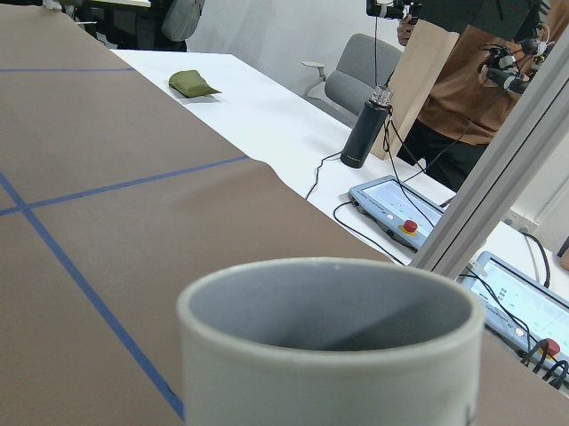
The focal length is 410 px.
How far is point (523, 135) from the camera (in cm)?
46.9
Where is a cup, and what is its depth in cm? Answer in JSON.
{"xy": [318, 341], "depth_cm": 15.6}
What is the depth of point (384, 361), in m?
0.093
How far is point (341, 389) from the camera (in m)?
0.093
